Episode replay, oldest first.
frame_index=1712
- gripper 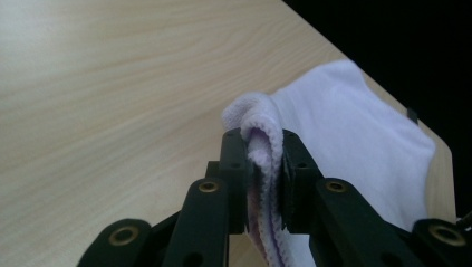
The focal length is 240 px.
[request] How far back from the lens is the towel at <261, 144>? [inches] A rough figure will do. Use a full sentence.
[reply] The towel at <261, 144> has a depth from the camera of 4 inches.
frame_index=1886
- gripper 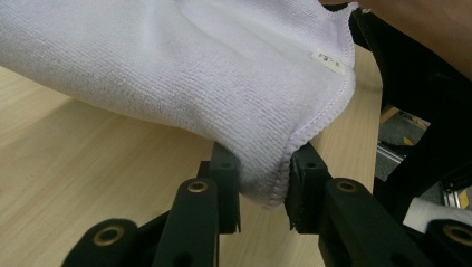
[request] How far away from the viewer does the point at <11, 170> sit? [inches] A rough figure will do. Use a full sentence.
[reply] The point at <11, 170> appears at a camera distance of 6 inches.
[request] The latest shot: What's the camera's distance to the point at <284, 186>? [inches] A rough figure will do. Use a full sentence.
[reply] Measured from the camera, the point at <284, 186> is 4 inches away.
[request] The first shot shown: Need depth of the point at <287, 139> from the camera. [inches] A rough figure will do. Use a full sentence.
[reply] By my estimate, the point at <287, 139> is 4 inches from the camera.
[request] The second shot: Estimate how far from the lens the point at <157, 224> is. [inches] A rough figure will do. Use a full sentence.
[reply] The distance between the camera and the point at <157, 224> comes out to 3 inches.
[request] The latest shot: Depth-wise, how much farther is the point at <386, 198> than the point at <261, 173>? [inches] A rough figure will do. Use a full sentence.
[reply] Compared with the point at <261, 173>, the point at <386, 198> is farther from the lens by 9 inches.
